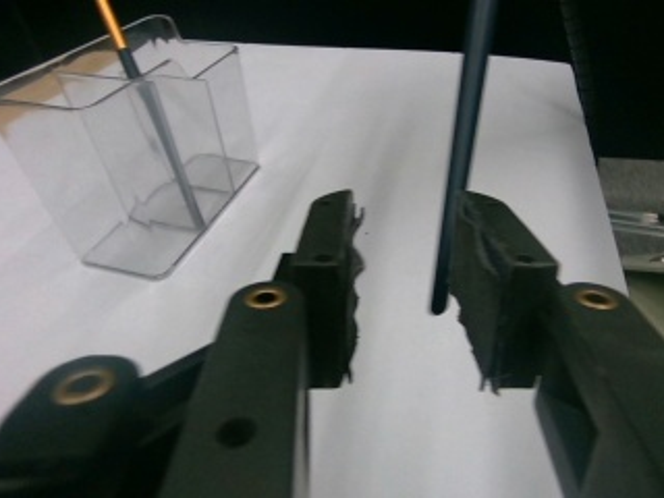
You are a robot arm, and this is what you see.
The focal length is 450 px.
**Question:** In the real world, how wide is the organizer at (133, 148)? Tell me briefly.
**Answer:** The organizer at (133, 148) measures 12.7 cm across.

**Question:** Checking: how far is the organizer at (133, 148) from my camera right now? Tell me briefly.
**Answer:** The organizer at (133, 148) has a depth from the camera of 21.1 cm.

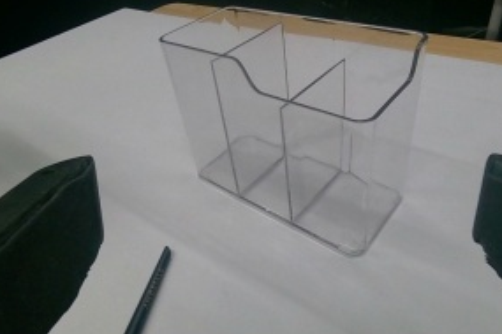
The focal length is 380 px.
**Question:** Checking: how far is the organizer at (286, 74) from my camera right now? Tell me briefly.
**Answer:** The organizer at (286, 74) has a depth from the camera of 23.8 cm.

